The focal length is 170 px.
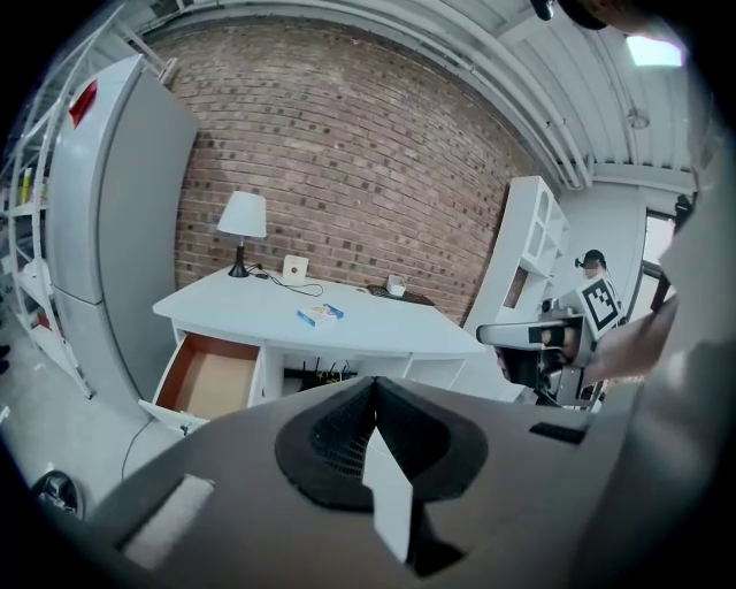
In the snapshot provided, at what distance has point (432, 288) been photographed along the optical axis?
4.104ft

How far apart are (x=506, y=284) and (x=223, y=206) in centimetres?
187.0

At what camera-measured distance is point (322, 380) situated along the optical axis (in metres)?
1.149

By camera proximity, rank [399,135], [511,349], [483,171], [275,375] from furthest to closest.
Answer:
[483,171]
[399,135]
[275,375]
[511,349]

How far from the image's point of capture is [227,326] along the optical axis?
0.370m

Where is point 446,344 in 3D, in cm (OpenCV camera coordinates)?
(29.2, 20.2, 62.3)

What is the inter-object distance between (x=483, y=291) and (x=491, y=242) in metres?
0.433

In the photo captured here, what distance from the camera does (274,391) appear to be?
0.679m

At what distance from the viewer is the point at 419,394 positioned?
84 millimetres

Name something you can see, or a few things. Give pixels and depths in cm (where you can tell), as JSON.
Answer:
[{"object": "packet", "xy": [319, 314], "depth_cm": 54.5}, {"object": "drawer", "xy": [211, 377]}]

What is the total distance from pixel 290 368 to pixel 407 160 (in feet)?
5.044

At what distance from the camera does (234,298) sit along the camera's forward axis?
0.502m

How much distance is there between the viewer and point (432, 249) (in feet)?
3.743

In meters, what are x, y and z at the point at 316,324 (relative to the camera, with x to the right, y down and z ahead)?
(-0.161, 0.099, 0.503)

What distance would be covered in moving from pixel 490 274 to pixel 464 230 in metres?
0.421

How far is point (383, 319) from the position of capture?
0.697 metres

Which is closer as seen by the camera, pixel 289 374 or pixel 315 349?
pixel 315 349

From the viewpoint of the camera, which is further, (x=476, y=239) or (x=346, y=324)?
(x=476, y=239)
